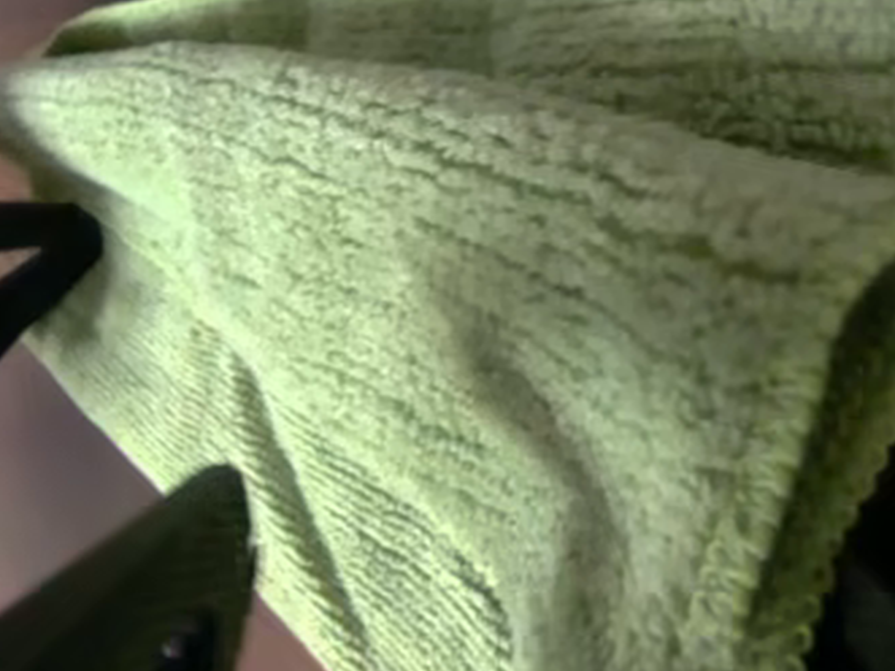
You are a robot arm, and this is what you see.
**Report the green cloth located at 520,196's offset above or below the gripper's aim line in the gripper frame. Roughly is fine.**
Up: 0.03 meters.

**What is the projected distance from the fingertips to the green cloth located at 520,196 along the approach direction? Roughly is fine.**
Approx. 0.02 meters.

